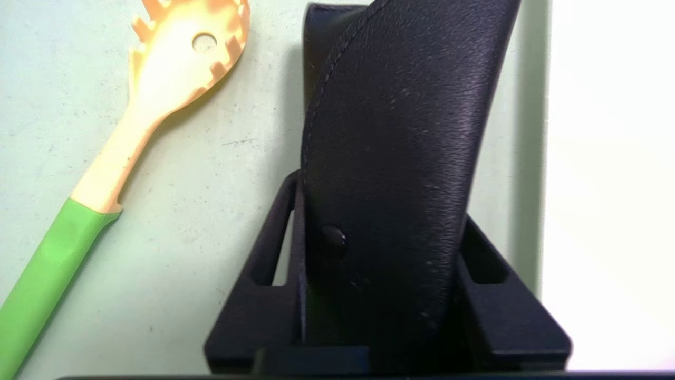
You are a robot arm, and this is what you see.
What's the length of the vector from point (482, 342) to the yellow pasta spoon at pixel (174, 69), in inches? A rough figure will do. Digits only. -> 6
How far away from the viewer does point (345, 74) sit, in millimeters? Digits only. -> 88
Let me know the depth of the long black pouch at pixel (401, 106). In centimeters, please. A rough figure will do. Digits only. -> 8
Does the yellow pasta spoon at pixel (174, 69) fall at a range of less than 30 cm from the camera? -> yep
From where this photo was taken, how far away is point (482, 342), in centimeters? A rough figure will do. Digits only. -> 7
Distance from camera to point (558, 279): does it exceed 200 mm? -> nope
